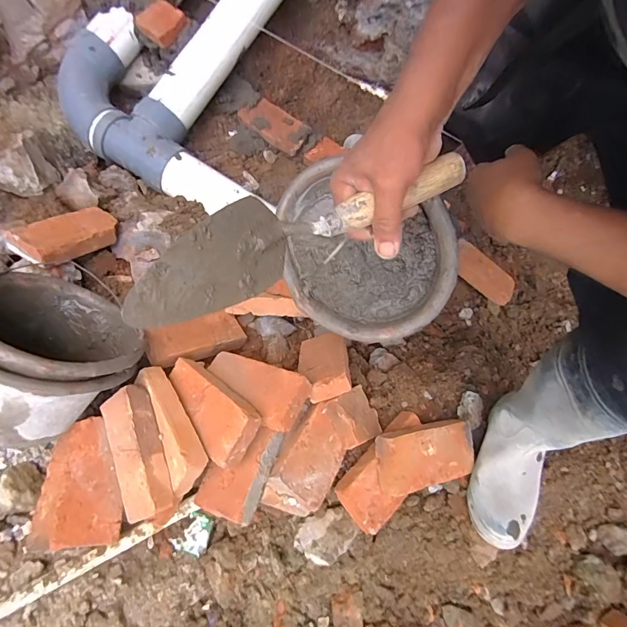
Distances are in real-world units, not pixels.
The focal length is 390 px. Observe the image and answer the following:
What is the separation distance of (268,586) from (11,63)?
4.543 ft

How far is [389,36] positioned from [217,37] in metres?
0.500

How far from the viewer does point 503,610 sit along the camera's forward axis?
26.21 inches

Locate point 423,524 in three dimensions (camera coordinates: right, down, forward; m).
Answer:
(0.188, 0.359, 0.669)

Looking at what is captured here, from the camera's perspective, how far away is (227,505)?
0.580 m

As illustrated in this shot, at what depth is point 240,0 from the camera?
1.017 meters

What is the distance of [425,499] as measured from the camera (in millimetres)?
687

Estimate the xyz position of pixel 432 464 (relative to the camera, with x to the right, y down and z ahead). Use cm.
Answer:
(20.0, 25.2, 65.7)

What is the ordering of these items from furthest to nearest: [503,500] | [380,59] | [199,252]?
1. [380,59]
2. [503,500]
3. [199,252]

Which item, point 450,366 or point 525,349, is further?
point 525,349

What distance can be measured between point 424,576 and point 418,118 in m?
0.732

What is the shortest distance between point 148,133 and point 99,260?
0.346 metres

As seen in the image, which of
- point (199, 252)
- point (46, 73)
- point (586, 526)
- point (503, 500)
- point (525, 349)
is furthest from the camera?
point (46, 73)

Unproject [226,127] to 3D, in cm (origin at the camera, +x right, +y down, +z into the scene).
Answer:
(-24.8, -52.9, 112.1)

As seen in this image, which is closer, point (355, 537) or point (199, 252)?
point (199, 252)

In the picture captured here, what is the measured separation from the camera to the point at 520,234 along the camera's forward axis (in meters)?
0.373

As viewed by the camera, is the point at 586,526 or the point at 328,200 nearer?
the point at 328,200

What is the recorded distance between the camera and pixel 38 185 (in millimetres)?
882

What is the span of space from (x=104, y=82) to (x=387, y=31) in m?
0.799

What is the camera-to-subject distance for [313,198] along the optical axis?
564 mm

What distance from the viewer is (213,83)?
3.377ft

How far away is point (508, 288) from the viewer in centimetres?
102.1

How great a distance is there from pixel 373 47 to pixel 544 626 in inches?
58.40
